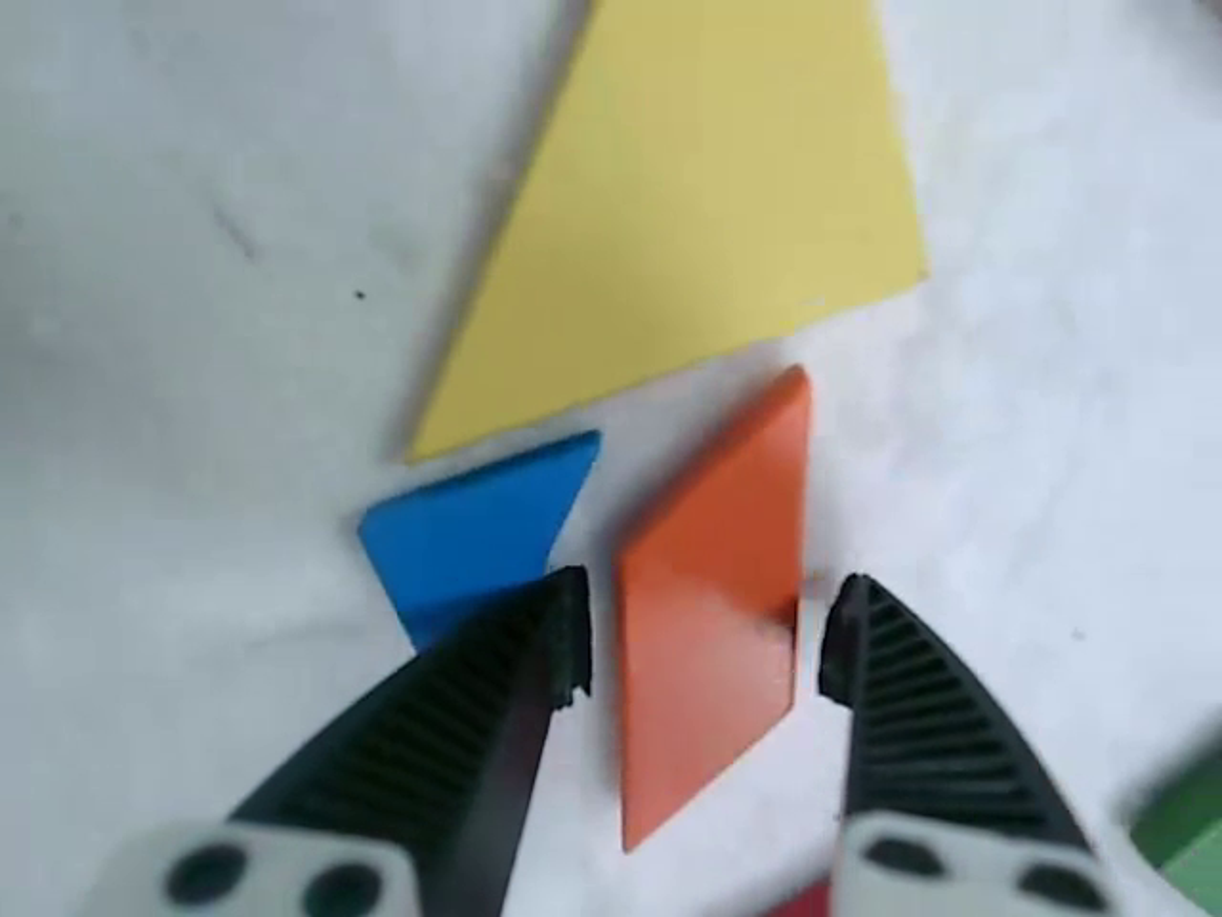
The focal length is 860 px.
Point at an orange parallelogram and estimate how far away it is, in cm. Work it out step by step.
Position in the image: (724, 545)
Opposite edges: (618, 604), (797, 613)
Apparent span = √((797 - 618)² + (613 - 604)²) = 179 px
Actual span ≈ 2.5 cm
Depth = focal length × actual span / apparent span = 860 × 2.5 / 179 = 12.0 cm
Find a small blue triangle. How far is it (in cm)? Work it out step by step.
Position in the image: (480, 533)
Opposite edges: (383, 584), (585, 480)
Apparent span = √((585 - 383)² + (584 - 480)²) = 227 px
Actual span ≈ 3.0 cm
Depth = focal length × actual span / apparent span = 860 × 3.0 / 227 = 11.4 cm
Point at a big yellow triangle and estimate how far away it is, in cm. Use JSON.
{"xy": [707, 201], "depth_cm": 9.6}
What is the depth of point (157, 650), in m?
0.123
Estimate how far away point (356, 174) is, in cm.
10.1
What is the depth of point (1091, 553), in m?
0.119
